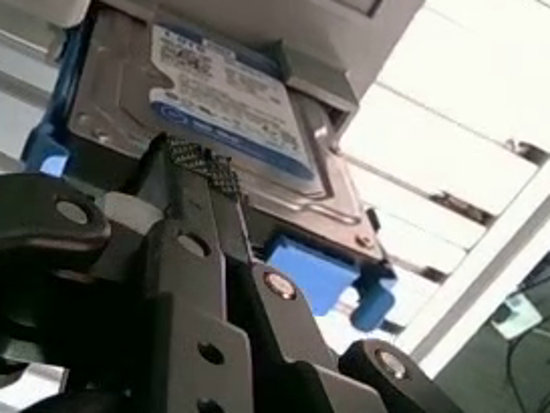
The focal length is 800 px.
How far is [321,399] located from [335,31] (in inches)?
11.20

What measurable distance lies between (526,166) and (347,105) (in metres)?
0.122

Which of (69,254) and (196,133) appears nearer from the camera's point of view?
(69,254)

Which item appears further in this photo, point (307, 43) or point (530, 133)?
point (530, 133)

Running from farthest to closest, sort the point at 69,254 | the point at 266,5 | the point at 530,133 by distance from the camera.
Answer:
the point at 530,133, the point at 266,5, the point at 69,254

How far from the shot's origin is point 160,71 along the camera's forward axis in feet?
0.918

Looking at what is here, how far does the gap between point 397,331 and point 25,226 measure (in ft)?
1.259

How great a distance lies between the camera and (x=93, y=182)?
0.716ft

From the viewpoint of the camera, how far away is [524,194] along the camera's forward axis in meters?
0.427

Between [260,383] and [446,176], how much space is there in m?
0.322

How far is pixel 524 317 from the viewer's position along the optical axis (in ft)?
5.024

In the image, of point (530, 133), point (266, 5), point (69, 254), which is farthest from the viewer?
point (530, 133)

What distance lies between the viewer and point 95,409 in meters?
0.083

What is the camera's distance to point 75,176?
0.217 m

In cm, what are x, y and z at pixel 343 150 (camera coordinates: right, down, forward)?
(3.2, -2.7, 40.3)

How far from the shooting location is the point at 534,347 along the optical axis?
1590 millimetres

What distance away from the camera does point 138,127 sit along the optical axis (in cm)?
23.2

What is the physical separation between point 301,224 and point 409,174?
18.8cm

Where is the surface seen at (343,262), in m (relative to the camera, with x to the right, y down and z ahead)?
(0.019, 0.017, 0.240)

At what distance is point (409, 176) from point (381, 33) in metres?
0.081

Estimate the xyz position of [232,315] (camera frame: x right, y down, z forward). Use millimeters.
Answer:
(-7, 16, 122)

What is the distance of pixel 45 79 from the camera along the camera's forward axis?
36.6cm

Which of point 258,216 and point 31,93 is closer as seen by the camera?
point 258,216
